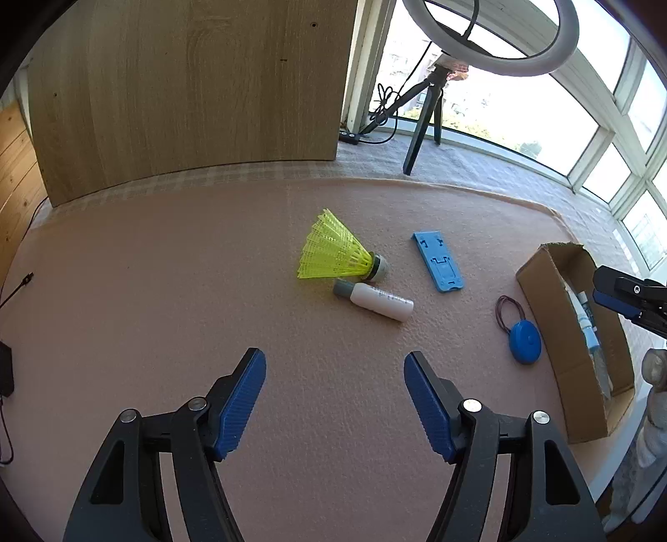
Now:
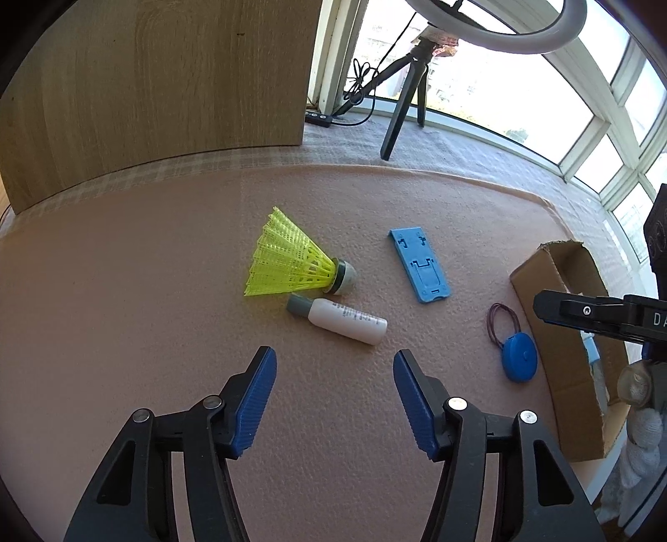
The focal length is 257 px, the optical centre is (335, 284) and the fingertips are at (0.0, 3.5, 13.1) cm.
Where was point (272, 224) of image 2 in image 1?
[321, 222]
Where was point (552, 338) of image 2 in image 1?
[554, 326]
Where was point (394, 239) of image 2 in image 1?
[416, 240]
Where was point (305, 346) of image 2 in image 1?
[347, 321]
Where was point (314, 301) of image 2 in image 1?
[355, 285]
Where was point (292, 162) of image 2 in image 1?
[328, 175]
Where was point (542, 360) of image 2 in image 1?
[546, 344]
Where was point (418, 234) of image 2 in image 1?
[437, 237]
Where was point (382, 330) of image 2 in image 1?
[410, 310]
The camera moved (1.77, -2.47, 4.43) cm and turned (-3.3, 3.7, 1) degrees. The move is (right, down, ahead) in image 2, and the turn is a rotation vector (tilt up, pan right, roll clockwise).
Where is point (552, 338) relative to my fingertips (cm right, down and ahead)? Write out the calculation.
In image 1: (554, 326)
Lens distortion: too large to triangulate
Estimated depth ≈ 19.4 cm
Right of the camera ≈ 22.8 cm
Down from the camera ≈ 5.7 cm
From the fingertips = (right, down, depth) − fingertips = (22.8, 5.7, 19.4) − (0.0, 3.5, 13.1) = (22.8, 2.2, 6.3) cm
Would closing now pinch that exact spot? no
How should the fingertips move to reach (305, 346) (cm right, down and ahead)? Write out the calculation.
In image 1: (347, 321)
Lens distortion: small
Without the rotation = (347, 321) rotated by (3.3, -3.7, -1) degrees = (331, 306)
Disparity in y = 306 − 346 = -40 px
Pixels from centre = 306 − 284 = 22 px
Depth = (focal length × move down − pixels from centre × move ahead) / disparity = (257 × (-2.47) − 22 × 4.43) / (-40) = (-634.79 − 97.46) / (-40) = -732.25 / (-40) = 18.3 cm
Right of the camera = (x − centre x) × depth / focal length = (305 − 335) × 18.3 / 257 = -2.1 cm
Down from the camera = (y − centre y) × depth / focal length = (346 − 284) × 18.3 / 257 = 4.4 cm
From the fingertips = (right, down, depth) − fingertips = (-2.1, 4.4, 18.3) − (0.0, 3.5, 13.1) = (-2.1, 0.9, 5.2) cm
Would closing now pinch that exact spot? no
